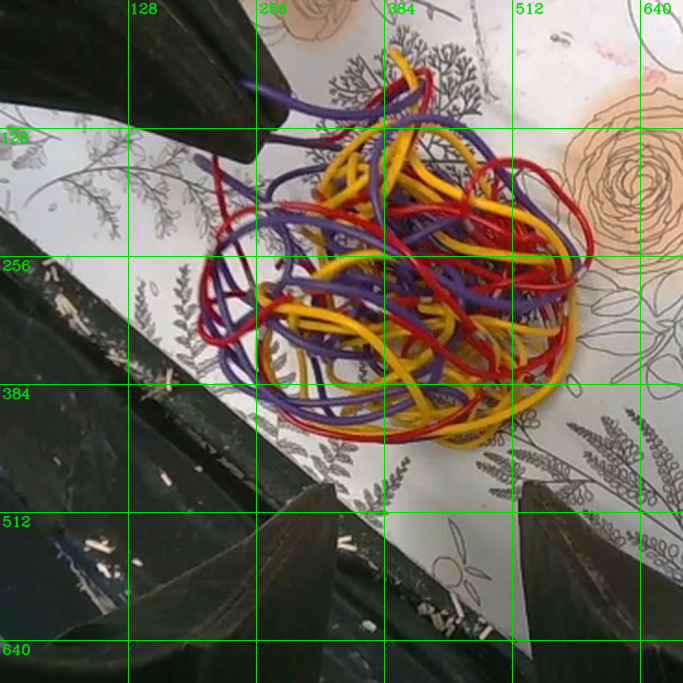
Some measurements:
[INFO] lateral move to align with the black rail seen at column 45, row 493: Left 5.6 in.
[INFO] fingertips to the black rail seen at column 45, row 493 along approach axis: 2.6 in.
